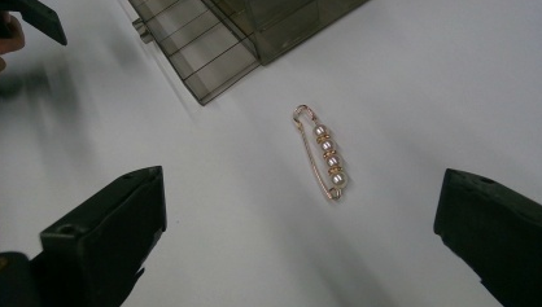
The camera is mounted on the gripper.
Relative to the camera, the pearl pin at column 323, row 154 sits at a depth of 19.3 centimeters.
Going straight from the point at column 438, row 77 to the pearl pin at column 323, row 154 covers 10.5 centimeters.
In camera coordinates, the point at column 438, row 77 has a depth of 20.5 centimeters.
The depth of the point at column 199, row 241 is 18.8 centimeters.
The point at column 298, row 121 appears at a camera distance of 21.2 centimeters.
